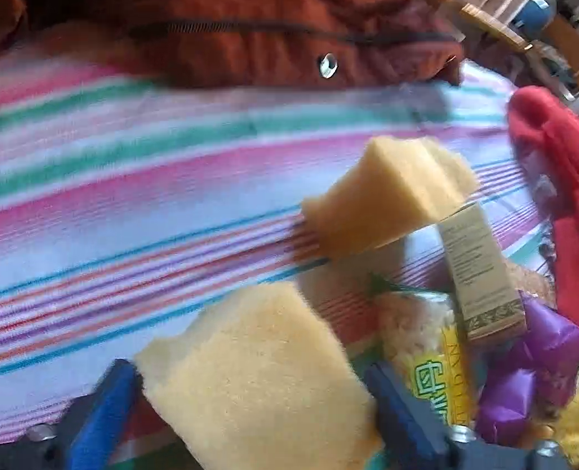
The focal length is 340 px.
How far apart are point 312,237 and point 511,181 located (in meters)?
0.232

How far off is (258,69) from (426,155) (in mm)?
106

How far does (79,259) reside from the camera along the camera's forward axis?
112 millimetres

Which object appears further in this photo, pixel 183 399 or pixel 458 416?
pixel 458 416

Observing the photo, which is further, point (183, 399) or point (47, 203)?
point (47, 203)

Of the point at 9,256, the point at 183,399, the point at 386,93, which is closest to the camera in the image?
the point at 183,399

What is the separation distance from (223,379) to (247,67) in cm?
16.1

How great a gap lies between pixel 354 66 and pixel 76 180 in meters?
0.184

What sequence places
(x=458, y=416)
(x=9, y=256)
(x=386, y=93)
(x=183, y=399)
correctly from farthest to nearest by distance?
1. (x=386, y=93)
2. (x=458, y=416)
3. (x=9, y=256)
4. (x=183, y=399)

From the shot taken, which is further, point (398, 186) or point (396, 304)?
point (396, 304)

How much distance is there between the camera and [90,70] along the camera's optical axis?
153 millimetres

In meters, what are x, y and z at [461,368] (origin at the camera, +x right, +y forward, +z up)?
(0.081, 0.134, -0.058)

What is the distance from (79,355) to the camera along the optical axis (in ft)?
0.320

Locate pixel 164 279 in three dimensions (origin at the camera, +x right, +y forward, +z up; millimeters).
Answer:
(-47, 122, -17)

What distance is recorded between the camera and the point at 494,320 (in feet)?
0.426

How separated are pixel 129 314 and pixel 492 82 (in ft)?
1.610

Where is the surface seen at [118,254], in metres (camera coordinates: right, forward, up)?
(-0.065, 0.119, -0.007)

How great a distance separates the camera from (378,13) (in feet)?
0.711

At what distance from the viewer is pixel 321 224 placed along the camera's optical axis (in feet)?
0.483

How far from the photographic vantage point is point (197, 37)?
15.7 cm

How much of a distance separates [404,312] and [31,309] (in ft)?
0.494

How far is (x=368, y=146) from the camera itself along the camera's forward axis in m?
0.117

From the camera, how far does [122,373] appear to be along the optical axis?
0.088m
